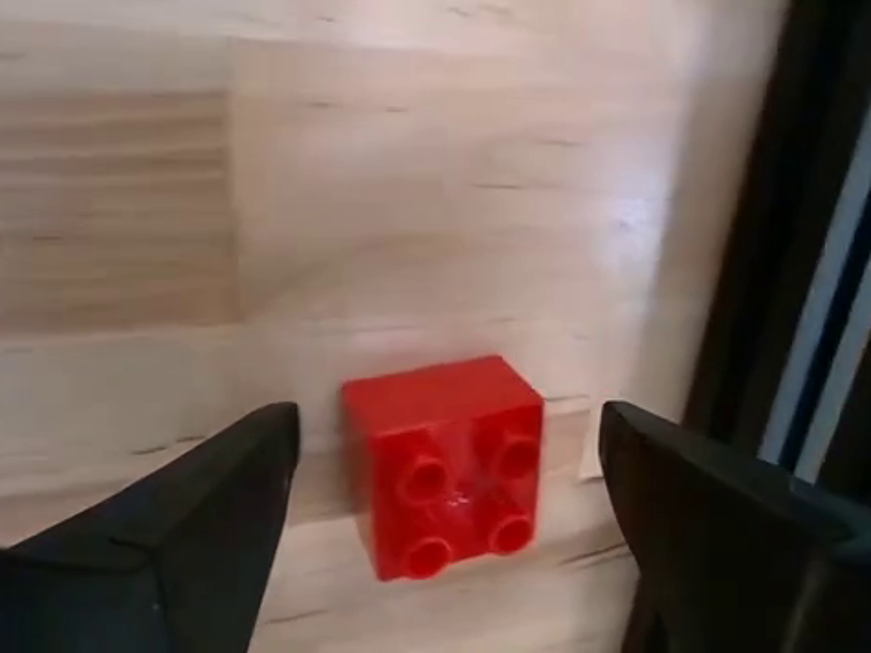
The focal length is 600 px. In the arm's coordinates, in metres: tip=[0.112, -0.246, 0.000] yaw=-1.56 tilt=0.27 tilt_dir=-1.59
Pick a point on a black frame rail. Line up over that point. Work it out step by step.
Black frame rail: pixel (844, 268)
Going straight down, the gripper lands at: (455, 425)
Gap right in the picture ≈ 0.082 m
Gap up in the picture ≈ 0.024 m
Picture right, in the arm's axes = (cos(yaw), sin(yaw)) = (cos(-1.56), sin(-1.56)) = (0.011, -1.000)
Picture up, in the arm's axes = (-sin(yaw), cos(yaw)) = (1.000, 0.011)
Move = gap right × picture right + gap up × picture up = 0.082 × (0.011, -1.000) + 0.024 × (1.000, 0.011) = (0.025, -0.082) m
New position = tip + move = (0.112, -0.246) + (0.025, -0.082) = (0.137, -0.328) m
Length of the move = √(0.025² + (-0.082)²) = 0.086 m
Lined up to begin with (within 0.02 m)? 0.086 ≥ 0.02, so no
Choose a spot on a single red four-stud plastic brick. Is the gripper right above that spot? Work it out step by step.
Single red four-stud plastic brick: pixel (444, 463)
Going straight down, the gripper lands at: (455, 425)
Gap right in the picture ≈ -0.006 m
Gap up in the picture ≈ -0.001 m
Picture right, in the arm's axes = (cos(yaw), sin(yaw)) = (cos(-1.56), sin(-1.56)) = (0.011, -1.000)
Picture up, in the arm's axes = (-sin(yaw), cos(yaw)) = (1.000, 0.011)
Move = gap right × picture right + gap up × picture up = -0.006 × (0.011, -1.000) + (-0.001) × (1.000, 0.011) = (-0.001, 0.006) m
New position = tip + move = (0.112, -0.246) + (-0.001, 0.006) = (0.111, -0.240) m
Length of the move = √((-0.001)² + 0.006²) = 0.006 m
Lined up (within 0.02 m)? 0.006 < 0.02, so yes
